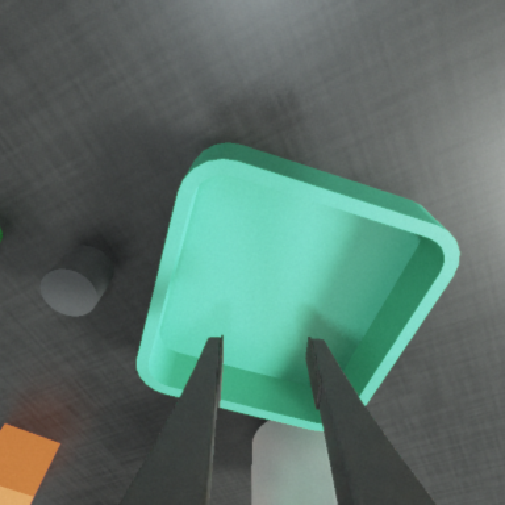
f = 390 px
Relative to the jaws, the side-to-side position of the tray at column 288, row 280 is 13 mm to the right.
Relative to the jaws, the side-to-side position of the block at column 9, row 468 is 141 mm to the left.
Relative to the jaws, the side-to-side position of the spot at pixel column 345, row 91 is 29 mm to the right.
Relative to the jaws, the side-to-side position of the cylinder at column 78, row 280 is 77 mm to the left.
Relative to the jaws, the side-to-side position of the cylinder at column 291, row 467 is 16 mm to the right.
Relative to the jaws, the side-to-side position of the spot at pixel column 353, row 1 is 28 mm to the right.
